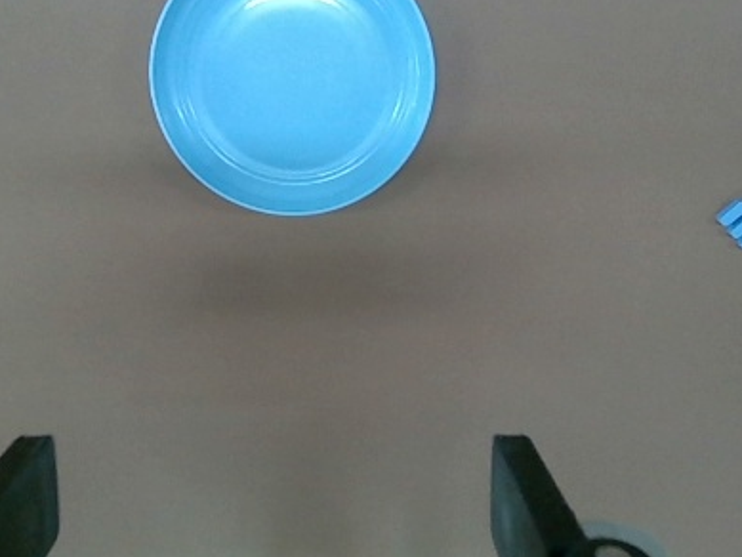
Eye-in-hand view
Please report the distance between the fingertips and the blue plate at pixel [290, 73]. I need it in cm. Roughly is fine. Number only.
Answer: 39
